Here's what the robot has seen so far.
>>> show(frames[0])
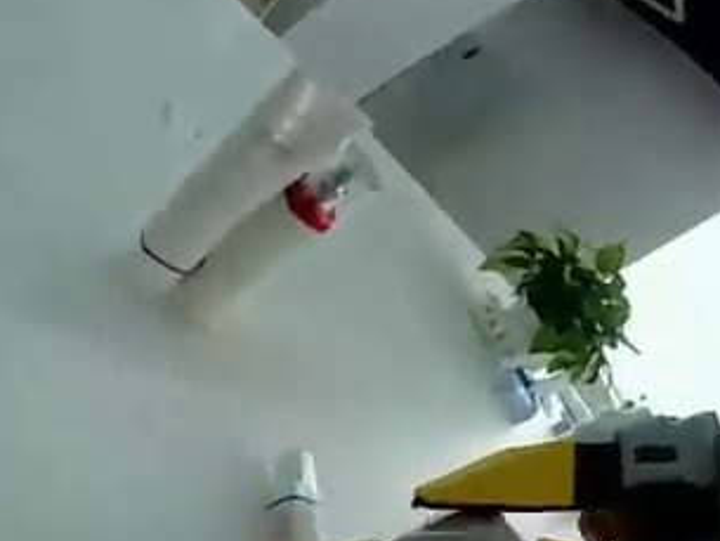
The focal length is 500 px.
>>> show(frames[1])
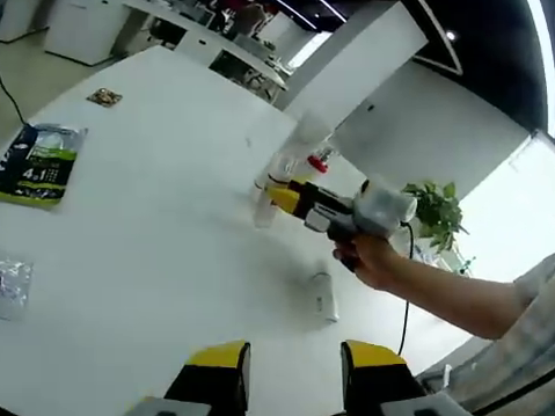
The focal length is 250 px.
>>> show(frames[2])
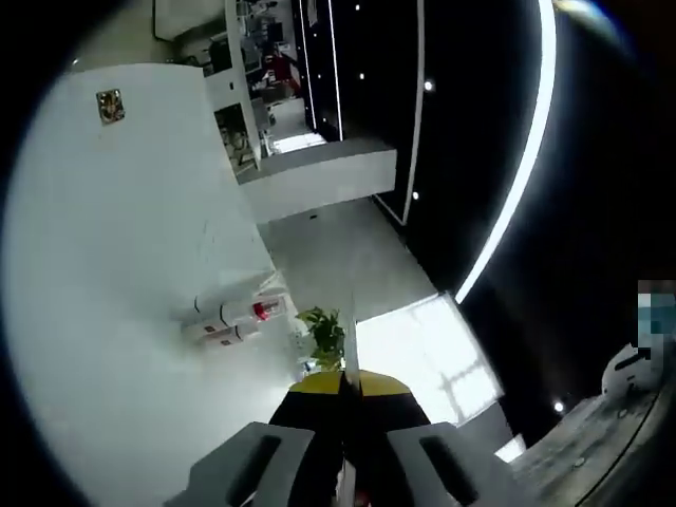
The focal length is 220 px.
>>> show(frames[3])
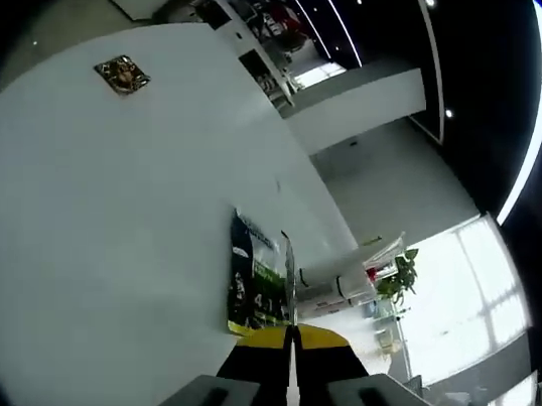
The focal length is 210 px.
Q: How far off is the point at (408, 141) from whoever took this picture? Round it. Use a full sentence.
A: The point at (408, 141) lies at roughly 2.83 m from the camera.
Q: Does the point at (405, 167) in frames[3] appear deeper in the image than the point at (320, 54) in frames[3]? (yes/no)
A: No.
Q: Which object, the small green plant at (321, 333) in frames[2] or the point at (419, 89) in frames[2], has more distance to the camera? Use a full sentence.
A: Comparing the point at (419, 89) in frames[2] and the small green plant at (321, 333) in frames[2], the more distant object is the point at (419, 89) in frames[2].
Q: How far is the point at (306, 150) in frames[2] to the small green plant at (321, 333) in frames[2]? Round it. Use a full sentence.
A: The actual distance between the point at (306, 150) in frames[2] and the small green plant at (321, 333) in frames[2] is close to 2.52 m.
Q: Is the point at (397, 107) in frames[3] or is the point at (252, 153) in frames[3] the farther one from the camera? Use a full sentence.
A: Measured from the camera, the farther of the point at (397, 107) in frames[3] and the point at (252, 153) in frames[3] is the point at (397, 107) in frames[3].
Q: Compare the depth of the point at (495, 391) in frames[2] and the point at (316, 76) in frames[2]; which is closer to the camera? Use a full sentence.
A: Depth-wise, of the point at (495, 391) in frames[2] and the point at (316, 76) in frames[2], the nearer is the point at (495, 391) in frames[2].
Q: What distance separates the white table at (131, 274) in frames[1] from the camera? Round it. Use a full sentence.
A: The camera depth at the white table at (131, 274) in frames[1] is 0.20 m.
